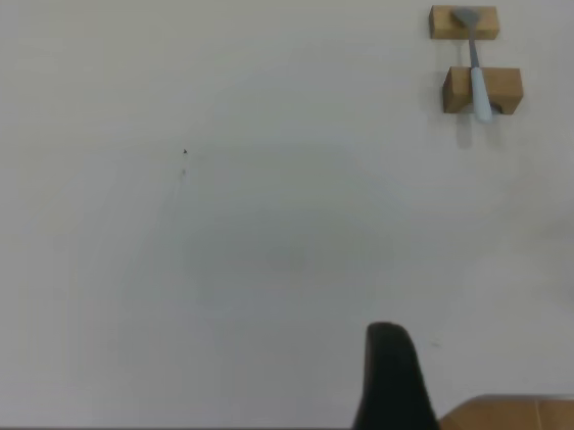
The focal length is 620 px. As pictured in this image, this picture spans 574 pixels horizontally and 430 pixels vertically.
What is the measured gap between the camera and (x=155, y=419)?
45.3 centimetres

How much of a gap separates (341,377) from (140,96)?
1.700 ft

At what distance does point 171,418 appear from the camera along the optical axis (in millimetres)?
453

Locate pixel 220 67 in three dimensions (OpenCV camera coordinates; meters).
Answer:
(-0.063, -0.139, 0.595)

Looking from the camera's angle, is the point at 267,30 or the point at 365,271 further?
the point at 267,30

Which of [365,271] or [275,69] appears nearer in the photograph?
[365,271]

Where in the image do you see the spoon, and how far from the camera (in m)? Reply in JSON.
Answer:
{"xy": [477, 68], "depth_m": 0.545}

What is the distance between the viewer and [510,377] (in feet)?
1.52

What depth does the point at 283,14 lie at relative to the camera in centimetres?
62.3

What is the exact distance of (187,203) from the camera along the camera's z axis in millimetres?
531

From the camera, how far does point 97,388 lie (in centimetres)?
46.3

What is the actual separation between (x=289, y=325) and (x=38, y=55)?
1.172 feet

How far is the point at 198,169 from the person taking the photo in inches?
21.50

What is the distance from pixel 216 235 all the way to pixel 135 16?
25.4 cm

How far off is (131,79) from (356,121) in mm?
214

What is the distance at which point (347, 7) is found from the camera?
62.6cm

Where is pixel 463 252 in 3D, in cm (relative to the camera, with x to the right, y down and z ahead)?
(14.3, 3.1, 50.8)

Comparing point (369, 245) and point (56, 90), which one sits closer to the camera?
point (369, 245)
